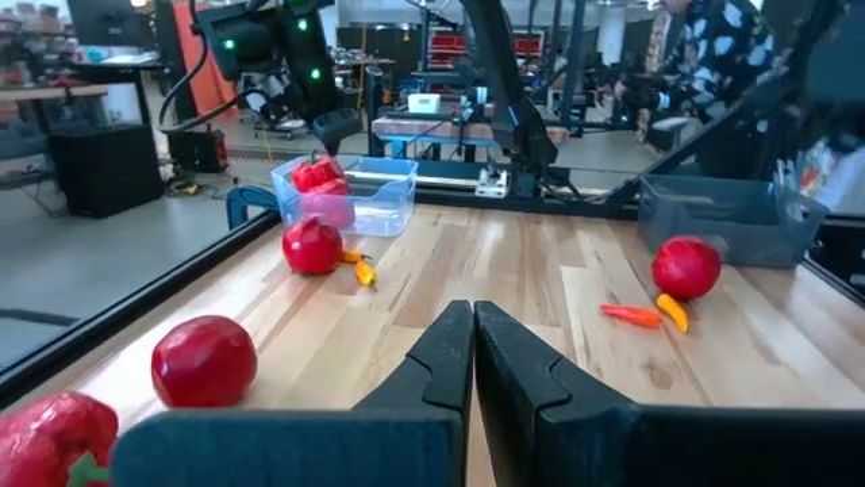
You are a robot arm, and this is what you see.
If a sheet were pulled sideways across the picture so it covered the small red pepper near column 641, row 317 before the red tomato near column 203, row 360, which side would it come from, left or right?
right
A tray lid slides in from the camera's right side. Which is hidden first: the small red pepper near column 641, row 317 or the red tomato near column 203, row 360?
the small red pepper
